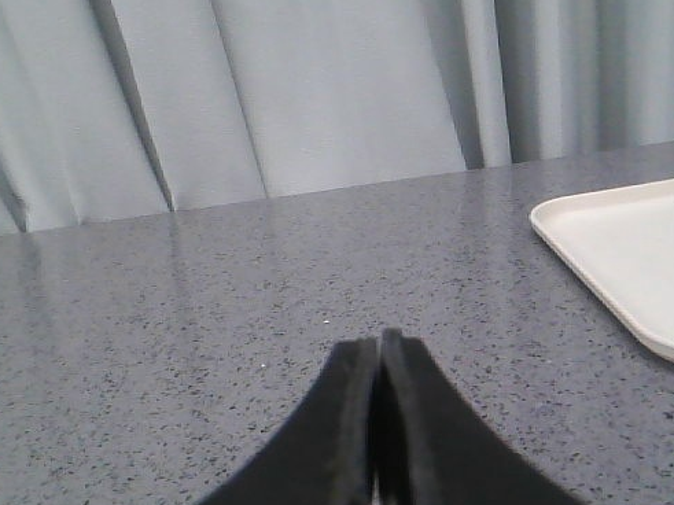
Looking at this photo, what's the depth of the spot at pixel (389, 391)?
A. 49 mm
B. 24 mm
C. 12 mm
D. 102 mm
D. 102 mm
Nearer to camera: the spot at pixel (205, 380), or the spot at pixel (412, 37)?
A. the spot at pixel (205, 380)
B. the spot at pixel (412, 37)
A. the spot at pixel (205, 380)
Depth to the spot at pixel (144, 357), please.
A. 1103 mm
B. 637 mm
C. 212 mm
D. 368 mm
D. 368 mm
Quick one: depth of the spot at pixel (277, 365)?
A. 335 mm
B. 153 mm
A. 335 mm
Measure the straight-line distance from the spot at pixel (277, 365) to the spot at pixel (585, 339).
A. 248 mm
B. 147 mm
B. 147 mm
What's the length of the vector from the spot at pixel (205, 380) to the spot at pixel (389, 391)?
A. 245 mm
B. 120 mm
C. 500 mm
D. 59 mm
A. 245 mm
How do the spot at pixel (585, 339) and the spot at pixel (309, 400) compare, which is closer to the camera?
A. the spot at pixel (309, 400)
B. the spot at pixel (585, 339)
A. the spot at pixel (309, 400)
